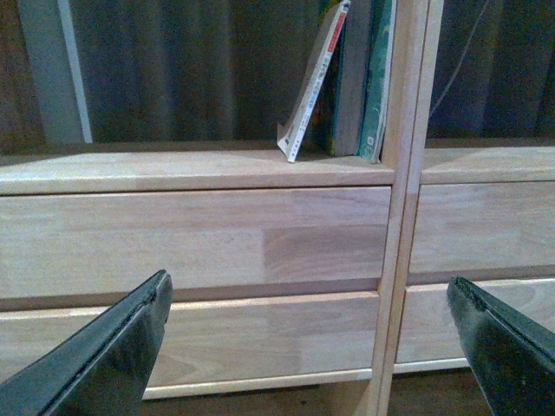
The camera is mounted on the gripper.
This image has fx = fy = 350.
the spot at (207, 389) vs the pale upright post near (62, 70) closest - the spot at (207, 389)
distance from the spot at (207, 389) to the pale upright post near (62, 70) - 65 cm
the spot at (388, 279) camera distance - 49 cm
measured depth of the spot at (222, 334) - 49 cm
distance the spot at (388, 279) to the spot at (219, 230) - 25 cm
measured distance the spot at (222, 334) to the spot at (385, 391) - 30 cm
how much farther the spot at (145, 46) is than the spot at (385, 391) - 13 cm
